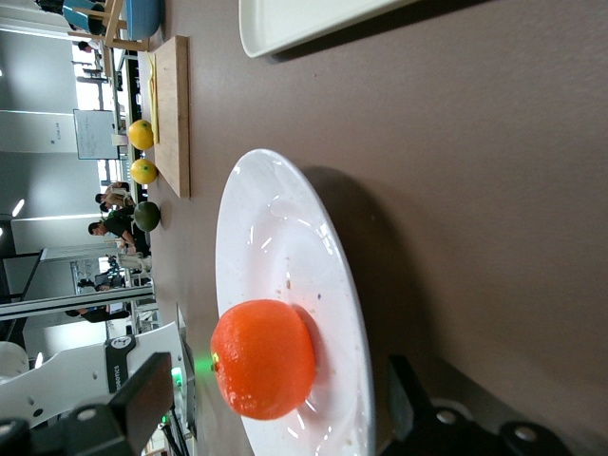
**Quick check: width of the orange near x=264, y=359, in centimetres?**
around 6.2 cm

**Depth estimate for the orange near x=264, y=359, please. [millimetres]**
around 204 mm

